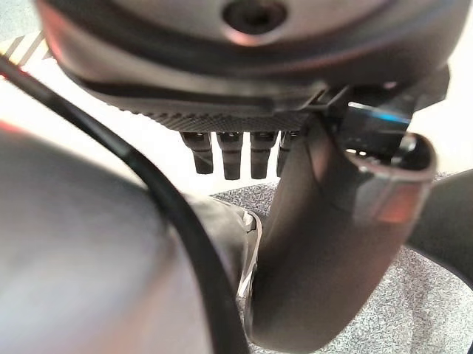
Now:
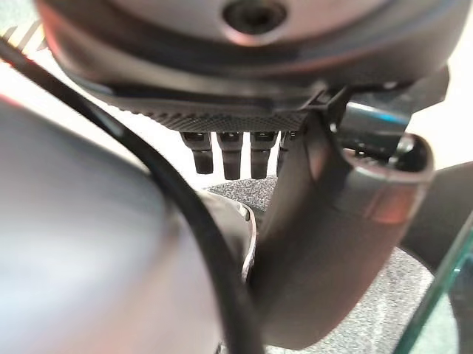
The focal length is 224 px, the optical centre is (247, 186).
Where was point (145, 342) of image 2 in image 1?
out of view
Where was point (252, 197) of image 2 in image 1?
[261, 204]
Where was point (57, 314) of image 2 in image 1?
out of view
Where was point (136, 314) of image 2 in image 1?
out of view
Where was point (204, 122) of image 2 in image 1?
on the gripper
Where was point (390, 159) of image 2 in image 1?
moved
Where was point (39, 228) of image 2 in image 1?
out of view
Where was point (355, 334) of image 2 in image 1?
out of view
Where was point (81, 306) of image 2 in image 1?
out of view
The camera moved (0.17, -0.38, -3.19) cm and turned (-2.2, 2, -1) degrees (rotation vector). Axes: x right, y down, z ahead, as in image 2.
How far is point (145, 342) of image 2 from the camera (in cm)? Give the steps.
Same point in image 1: out of view, so can't triangulate
Depth by eye ≈ 7.0 cm
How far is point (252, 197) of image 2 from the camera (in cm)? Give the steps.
Same point in image 1: (261, 204)
Lens distortion: small
Corrected for the turn = (261, 204) rotated by (2.2, -2, 1) degrees = (253, 196)
Parallax in x = 253 - 252 = 1 px, too small to triangulate
Depth by eye ≈ 54.1 cm
